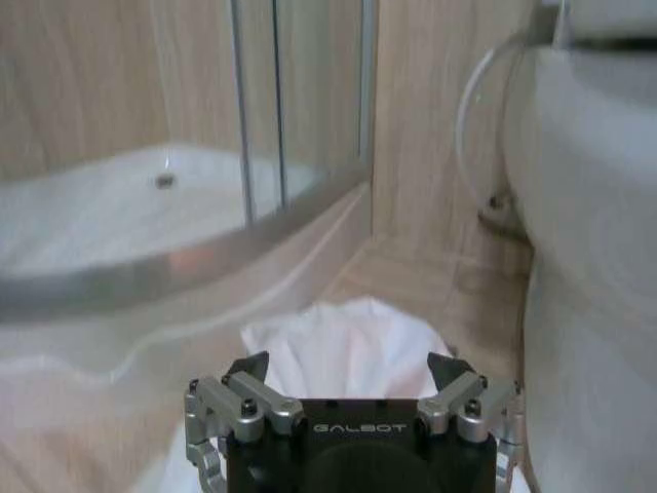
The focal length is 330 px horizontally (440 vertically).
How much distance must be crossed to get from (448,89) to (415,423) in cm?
80.4

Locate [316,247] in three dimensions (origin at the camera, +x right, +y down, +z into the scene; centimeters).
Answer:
(-3.6, -1.2, 75.2)

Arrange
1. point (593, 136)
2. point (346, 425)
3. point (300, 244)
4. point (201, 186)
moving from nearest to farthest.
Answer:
point (346, 425), point (593, 136), point (300, 244), point (201, 186)

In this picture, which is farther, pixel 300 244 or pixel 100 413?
pixel 300 244

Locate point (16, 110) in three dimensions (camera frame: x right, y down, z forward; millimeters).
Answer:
(-873, -298, 909)

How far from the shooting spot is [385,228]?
993 millimetres

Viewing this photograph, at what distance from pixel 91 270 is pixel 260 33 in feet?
1.252

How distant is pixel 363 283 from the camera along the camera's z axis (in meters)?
0.835

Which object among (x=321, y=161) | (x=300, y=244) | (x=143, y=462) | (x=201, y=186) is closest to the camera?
(x=143, y=462)

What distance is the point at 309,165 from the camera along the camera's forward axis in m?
0.728

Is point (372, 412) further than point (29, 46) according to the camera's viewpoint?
No

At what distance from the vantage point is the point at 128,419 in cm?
53.1

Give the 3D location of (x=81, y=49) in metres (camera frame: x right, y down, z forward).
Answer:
(-0.779, -0.476, 1.017)

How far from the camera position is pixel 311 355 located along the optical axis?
0.460m

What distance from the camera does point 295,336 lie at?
476 mm

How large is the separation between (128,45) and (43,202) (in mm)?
496

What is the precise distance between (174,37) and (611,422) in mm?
1330

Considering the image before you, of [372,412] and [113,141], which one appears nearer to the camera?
[372,412]

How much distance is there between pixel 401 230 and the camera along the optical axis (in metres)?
0.971

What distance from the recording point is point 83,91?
104.0cm

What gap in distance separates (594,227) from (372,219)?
74.4cm

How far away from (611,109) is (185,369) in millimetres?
595

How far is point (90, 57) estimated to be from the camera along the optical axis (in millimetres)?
1043
